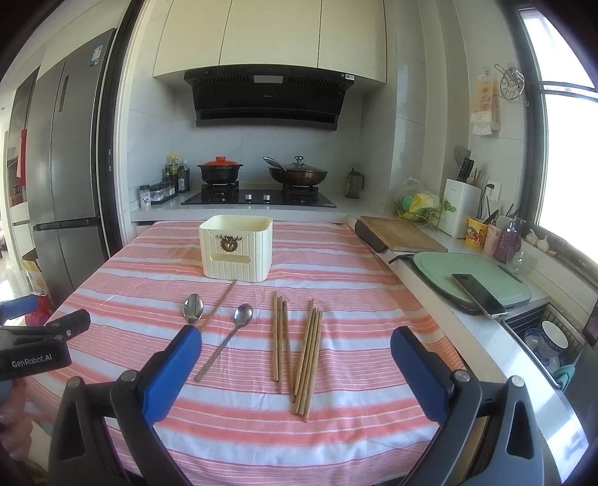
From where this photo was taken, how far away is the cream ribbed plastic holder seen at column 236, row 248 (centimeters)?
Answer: 48.8 centimeters
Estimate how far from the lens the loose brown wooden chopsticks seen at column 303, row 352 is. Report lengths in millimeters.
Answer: 340 millimeters
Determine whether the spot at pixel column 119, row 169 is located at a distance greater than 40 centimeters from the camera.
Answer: yes
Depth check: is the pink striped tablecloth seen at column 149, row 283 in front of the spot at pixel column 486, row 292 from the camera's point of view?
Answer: no
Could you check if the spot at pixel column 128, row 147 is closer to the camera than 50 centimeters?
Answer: no
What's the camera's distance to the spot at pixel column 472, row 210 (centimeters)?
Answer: 76.4 centimeters
